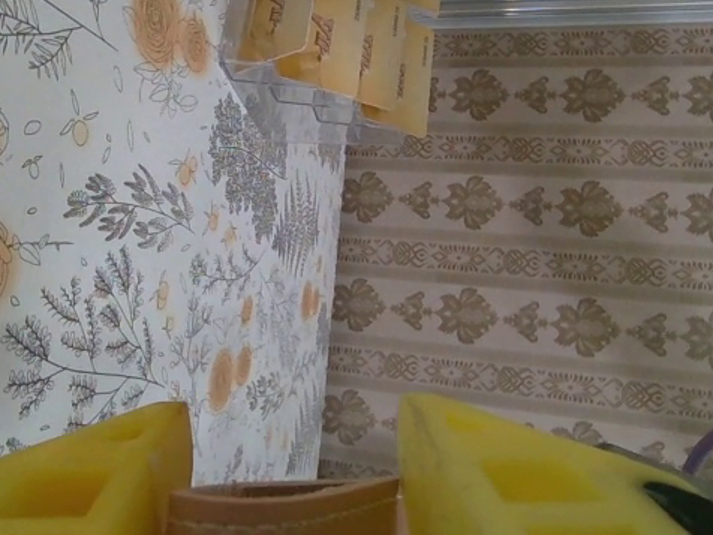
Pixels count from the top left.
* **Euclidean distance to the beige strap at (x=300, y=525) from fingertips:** 1.9 centimetres
